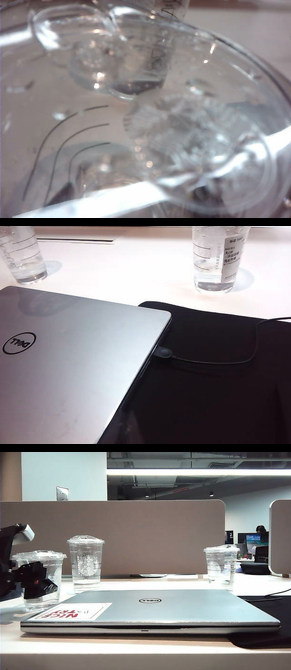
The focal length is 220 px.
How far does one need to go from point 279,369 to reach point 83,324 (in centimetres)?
23.5

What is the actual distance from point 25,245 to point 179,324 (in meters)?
0.33

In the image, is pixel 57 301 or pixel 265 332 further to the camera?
pixel 57 301

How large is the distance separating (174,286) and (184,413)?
24.8 cm

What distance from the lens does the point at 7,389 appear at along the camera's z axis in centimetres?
21.6

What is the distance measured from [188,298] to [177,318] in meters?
0.07

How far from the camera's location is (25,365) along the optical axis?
23.9cm

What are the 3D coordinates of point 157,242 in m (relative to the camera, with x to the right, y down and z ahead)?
(0.031, -0.242, 0.570)

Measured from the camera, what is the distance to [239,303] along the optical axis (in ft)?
1.08

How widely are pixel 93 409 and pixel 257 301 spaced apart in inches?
11.04

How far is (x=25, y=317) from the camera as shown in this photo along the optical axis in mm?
313

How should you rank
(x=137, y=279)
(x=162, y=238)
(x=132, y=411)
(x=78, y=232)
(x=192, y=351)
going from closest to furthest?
1. (x=132, y=411)
2. (x=192, y=351)
3. (x=137, y=279)
4. (x=162, y=238)
5. (x=78, y=232)

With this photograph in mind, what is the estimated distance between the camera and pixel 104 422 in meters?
0.18

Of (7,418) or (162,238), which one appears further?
(162,238)

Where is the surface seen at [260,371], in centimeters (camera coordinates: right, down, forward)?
(11.9, 3.8, 22.4)

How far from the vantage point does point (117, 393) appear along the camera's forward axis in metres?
0.20

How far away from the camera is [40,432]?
180mm

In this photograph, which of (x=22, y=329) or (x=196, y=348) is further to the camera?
(x=22, y=329)

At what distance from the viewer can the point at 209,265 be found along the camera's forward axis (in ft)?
1.06

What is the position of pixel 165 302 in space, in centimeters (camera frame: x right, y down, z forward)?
(3.2, -5.3, 35.1)

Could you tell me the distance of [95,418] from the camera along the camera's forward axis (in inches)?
7.28

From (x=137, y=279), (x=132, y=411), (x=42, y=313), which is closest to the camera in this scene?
(x=132, y=411)

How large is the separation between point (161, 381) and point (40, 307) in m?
0.22
